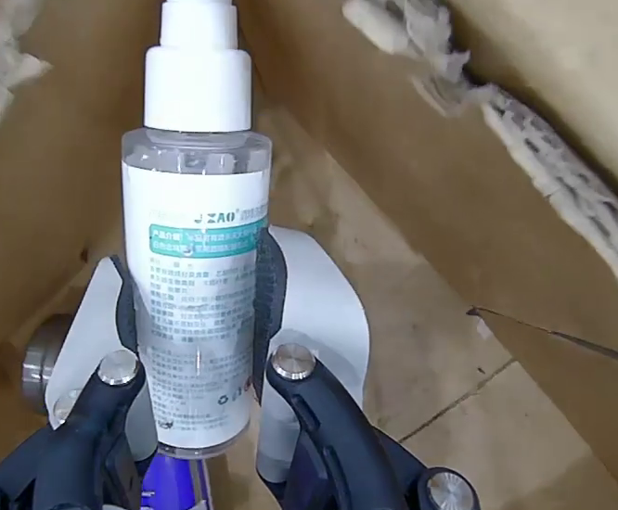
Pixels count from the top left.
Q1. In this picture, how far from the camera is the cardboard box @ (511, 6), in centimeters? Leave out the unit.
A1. 7

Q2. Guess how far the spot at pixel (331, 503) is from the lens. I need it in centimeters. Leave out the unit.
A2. 7

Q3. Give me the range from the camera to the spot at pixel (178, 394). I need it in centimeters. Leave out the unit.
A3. 11

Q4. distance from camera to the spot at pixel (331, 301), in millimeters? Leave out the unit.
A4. 94

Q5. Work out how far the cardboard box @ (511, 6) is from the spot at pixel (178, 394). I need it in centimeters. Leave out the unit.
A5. 11

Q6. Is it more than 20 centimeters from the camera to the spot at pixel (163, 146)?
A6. No.

